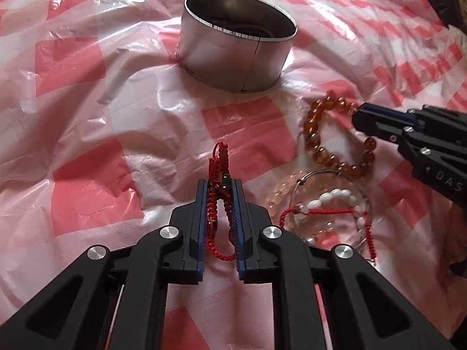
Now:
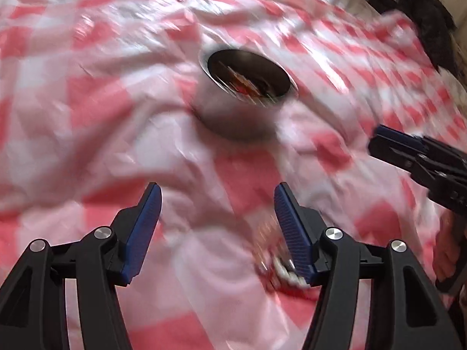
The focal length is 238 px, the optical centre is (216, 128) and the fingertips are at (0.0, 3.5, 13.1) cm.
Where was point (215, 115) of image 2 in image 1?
[204, 64]
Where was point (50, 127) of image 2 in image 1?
[15, 97]
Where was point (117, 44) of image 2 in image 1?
[92, 6]
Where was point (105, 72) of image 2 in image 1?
[77, 34]
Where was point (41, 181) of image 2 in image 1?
[6, 158]
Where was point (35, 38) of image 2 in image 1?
[9, 16]
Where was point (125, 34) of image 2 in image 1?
out of view
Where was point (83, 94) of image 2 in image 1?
[53, 59]
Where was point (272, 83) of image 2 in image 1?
[271, 29]
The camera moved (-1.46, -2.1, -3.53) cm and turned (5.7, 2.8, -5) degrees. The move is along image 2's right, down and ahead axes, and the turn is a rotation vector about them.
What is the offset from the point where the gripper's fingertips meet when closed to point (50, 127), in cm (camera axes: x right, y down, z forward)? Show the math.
Match in image 1: (15, 97)
Lens distortion: too large to triangulate
Depth by eye ≈ 15.3 cm
Right of the camera ≈ -12.9 cm
Down from the camera ≈ -0.1 cm
From the fingertips = (right, down, depth) - fingertips = (-12.9, -0.1, 15.3) - (0.0, 3.5, 13.1) = (-12.9, -3.6, 2.2) cm
Is that point where the fingertips would close? no
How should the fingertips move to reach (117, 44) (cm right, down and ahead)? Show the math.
Match in image 1: (92, 6)
Lens distortion: too large to triangulate
Depth by eye ≈ 22.4 cm
Right of the camera ≈ -10.4 cm
Down from the camera ≈ -8.8 cm
From the fingertips = (right, down, depth) - fingertips = (-10.4, -8.8, 22.4) - (0.0, 3.5, 13.1) = (-10.4, -12.3, 9.3) cm
Is that point where the fingertips would close? no
